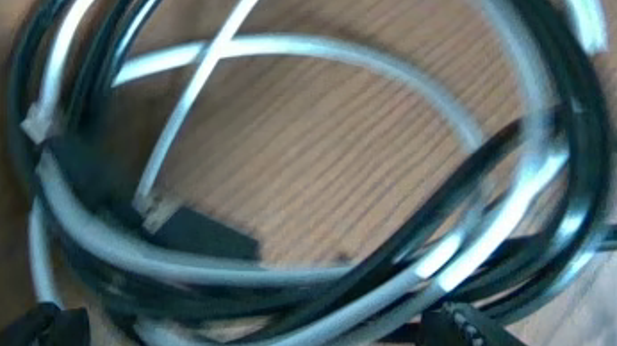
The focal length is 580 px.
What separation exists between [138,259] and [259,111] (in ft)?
0.207

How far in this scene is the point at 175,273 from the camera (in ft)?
0.380

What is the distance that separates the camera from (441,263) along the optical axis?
11.0 centimetres

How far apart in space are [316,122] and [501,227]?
0.078 meters

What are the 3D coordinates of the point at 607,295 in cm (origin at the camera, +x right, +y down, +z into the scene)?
(11.7, 4.8, 24.3)

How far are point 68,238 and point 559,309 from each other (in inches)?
7.10

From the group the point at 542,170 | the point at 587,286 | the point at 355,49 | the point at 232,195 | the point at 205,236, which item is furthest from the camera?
the point at 587,286

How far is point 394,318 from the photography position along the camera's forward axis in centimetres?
11.3

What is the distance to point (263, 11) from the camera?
0.558 ft

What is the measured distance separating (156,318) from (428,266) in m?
0.055

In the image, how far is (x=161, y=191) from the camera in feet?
0.470

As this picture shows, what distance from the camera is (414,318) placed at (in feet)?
0.388

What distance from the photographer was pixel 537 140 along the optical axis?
0.108 meters

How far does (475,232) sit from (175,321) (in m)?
0.061

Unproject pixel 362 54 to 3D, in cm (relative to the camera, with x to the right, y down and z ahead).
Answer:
(1.7, -3.9, 18.9)

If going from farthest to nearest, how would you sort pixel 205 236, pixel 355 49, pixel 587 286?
pixel 587 286
pixel 355 49
pixel 205 236

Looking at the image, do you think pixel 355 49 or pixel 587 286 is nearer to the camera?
pixel 355 49

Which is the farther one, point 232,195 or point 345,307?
point 232,195

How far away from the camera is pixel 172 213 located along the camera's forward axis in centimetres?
13.1

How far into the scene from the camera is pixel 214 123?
155mm

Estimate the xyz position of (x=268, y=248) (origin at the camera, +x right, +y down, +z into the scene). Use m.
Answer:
(-0.011, 0.020, 0.159)

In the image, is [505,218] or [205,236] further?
[205,236]

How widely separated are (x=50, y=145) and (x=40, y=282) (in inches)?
1.19
